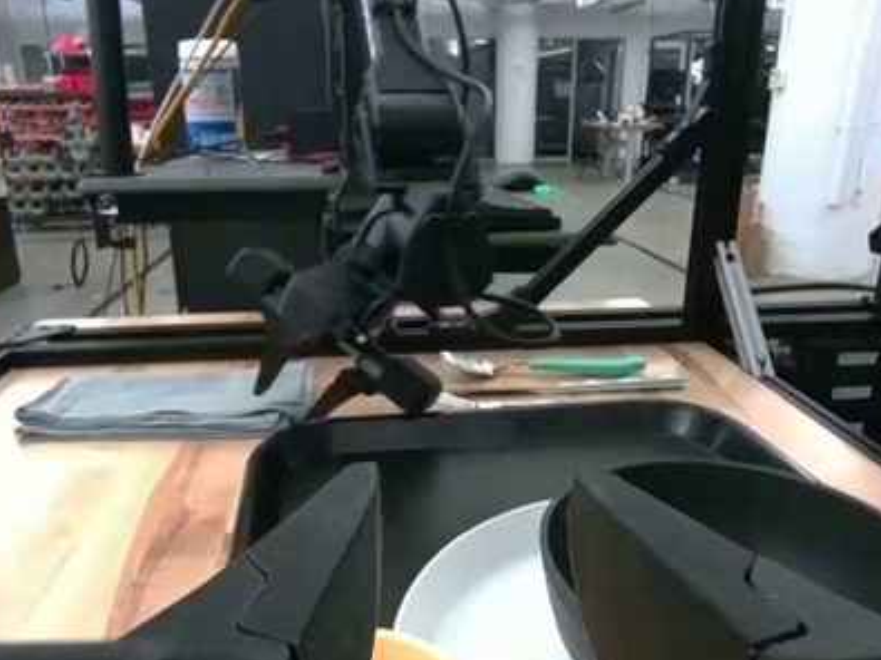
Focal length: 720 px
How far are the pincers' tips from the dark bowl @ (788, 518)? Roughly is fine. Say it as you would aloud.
Twenty-eight centimetres.
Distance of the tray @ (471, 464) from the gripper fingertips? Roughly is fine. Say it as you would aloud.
Forty-three centimetres.
